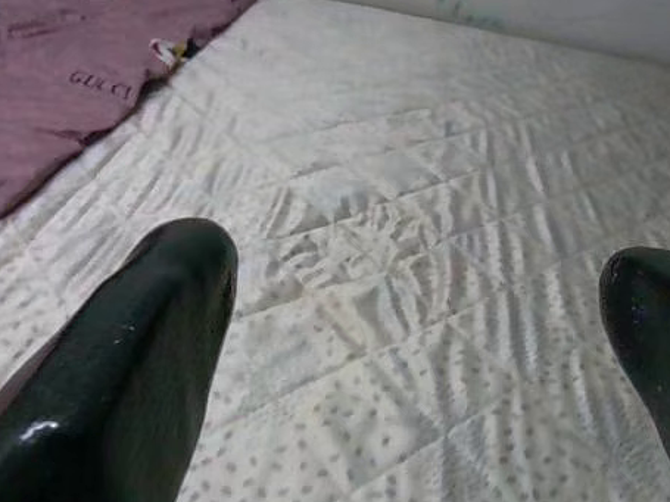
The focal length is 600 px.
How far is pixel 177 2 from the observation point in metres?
1.104

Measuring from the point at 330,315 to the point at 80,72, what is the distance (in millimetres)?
559

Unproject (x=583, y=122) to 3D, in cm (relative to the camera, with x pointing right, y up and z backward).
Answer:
(43.2, 22.2, -99.0)

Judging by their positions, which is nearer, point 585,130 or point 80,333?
point 80,333

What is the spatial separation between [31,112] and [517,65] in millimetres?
870

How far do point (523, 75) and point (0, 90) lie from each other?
34.48 inches

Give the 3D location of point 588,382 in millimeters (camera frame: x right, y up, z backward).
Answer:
(235, -122, -538)

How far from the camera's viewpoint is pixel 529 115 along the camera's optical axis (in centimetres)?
98.2

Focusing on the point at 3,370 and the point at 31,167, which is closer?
the point at 3,370

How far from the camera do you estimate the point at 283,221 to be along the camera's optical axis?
0.685 metres

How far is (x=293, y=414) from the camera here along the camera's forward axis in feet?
1.597

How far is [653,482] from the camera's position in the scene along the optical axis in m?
0.462

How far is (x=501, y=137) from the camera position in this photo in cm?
90.4

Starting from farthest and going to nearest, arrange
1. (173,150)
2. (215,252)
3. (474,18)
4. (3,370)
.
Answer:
1. (474,18)
2. (173,150)
3. (3,370)
4. (215,252)

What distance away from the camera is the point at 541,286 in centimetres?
63.9

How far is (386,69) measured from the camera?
3.468 ft

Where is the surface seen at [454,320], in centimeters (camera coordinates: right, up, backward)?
(11.9, -6.9, -58.5)

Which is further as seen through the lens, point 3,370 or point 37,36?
point 37,36

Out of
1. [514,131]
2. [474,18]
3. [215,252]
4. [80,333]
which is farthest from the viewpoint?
[474,18]

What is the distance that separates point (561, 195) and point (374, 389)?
0.440 metres

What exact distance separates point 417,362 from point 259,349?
141 millimetres

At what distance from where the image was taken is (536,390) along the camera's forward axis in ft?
1.722

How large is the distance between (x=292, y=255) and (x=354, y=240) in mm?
75
